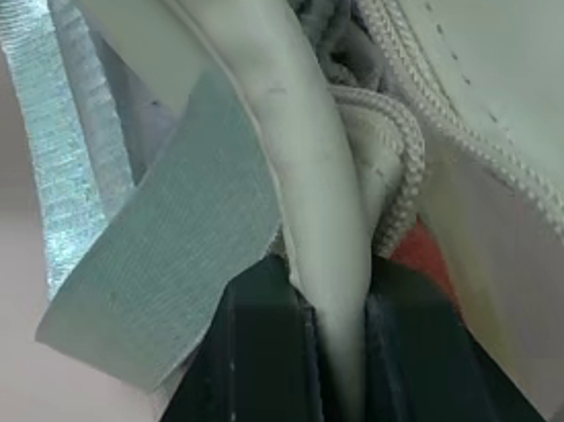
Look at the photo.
Find out if point <339, 281> is farther than 1 inch from the camera
Reply YES or NO.
Answer:
YES.
So how far away from us is point <491, 166> in this picture? Use inches. Just the number.
Answer:
3.6
I need the actual distance from point <337, 322> to point <370, 177>, not the on-screen one. Use inches. Just the number.
Answer:
0.8
